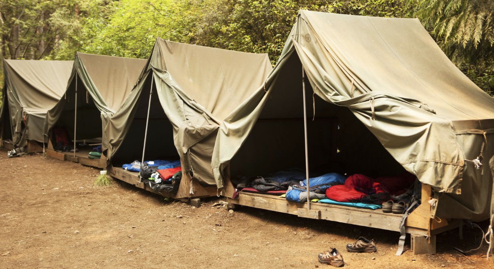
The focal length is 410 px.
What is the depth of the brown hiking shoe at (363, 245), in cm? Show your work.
Edge pixels: (345, 246), (376, 246)
Actual size across the line of sight ≈ 30.5 cm
Size in the image = 376 - 345 = 31 px
Distance = focal length × actual size / size in the image = 410 × 30.5 / 31 = 403.4 cm
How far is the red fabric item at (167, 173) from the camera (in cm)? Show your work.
Edge pixels: (157, 172), (181, 168)
Actual size across the line of sight ≈ 38.0 cm
Size in the image = √((181 - 157)² + (172 - 168)²) = 24 px
Distance = focal length × actual size / size in the image = 410 × 38.0 / 24 = 649.2 cm
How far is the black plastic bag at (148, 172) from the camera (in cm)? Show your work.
Edge pixels: (139, 171), (156, 171)
Actual size across the line of sight ≈ 27.7 cm
Size in the image = 156 - 139 = 17 px
Distance = focal length × actual size / size in the image = 410 × 27.7 / 17 = 668.1 cm
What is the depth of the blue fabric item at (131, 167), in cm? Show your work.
Edge pixels: (122, 167), (140, 167)
Actual size across the line of sight ≈ 34.3 cm
Size in the image = 140 - 122 = 18 px
Distance = focal length × actual size / size in the image = 410 × 34.3 / 18 = 781.3 cm
